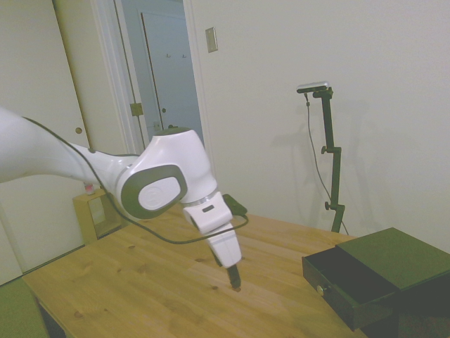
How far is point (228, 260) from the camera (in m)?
0.485
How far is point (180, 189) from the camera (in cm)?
46.4
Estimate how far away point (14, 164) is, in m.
0.362
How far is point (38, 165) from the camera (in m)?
0.415
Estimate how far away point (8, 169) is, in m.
0.360
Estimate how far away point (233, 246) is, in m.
0.484
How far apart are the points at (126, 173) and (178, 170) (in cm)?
8.7
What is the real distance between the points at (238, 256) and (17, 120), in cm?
38.9
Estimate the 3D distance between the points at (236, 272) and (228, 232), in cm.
12.1
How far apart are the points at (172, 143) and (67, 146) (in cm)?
18.1
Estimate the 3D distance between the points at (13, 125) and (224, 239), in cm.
34.6
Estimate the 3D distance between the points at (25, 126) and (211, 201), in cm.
30.2
